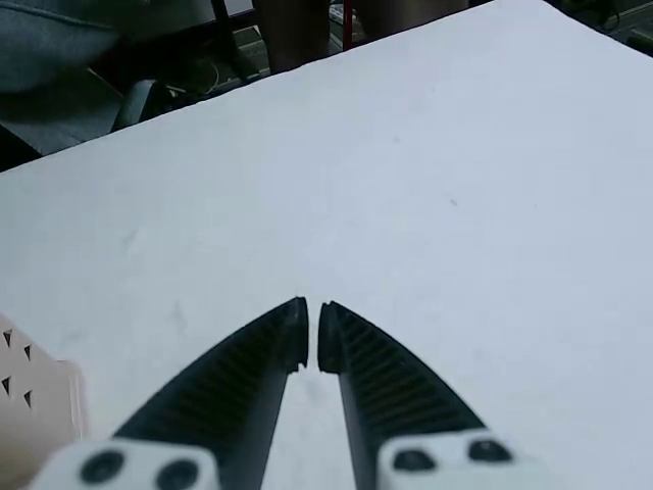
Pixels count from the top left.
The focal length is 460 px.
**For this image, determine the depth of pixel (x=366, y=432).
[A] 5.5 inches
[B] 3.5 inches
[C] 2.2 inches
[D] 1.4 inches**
B

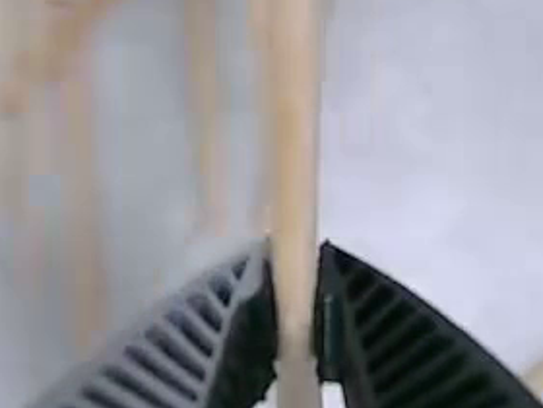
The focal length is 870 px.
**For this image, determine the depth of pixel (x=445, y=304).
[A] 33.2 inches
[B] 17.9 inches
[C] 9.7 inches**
C

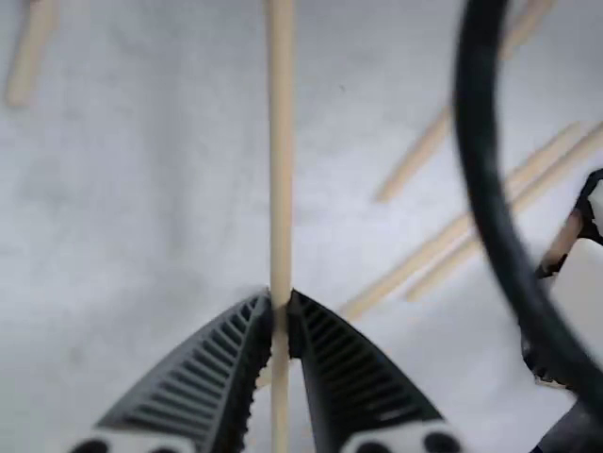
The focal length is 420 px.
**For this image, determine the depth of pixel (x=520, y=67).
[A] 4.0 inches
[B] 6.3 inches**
B

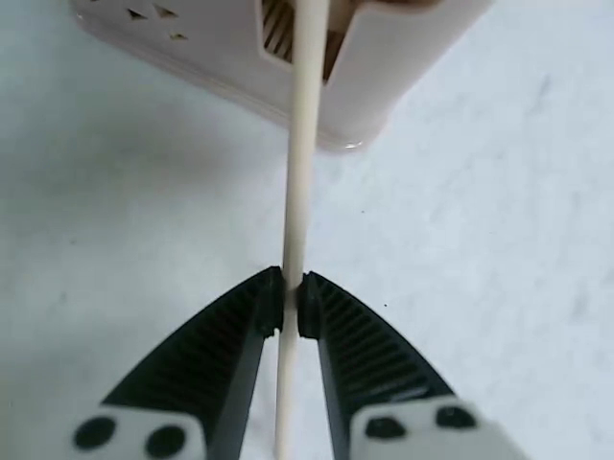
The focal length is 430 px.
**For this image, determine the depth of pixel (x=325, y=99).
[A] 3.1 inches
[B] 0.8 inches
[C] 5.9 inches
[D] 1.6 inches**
C

